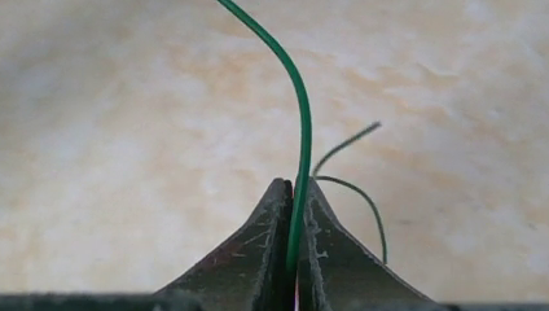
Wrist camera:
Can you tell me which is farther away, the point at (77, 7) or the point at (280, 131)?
the point at (77, 7)
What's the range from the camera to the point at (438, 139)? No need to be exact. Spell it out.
three hundred sixteen millimetres
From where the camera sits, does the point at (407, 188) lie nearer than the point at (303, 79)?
yep
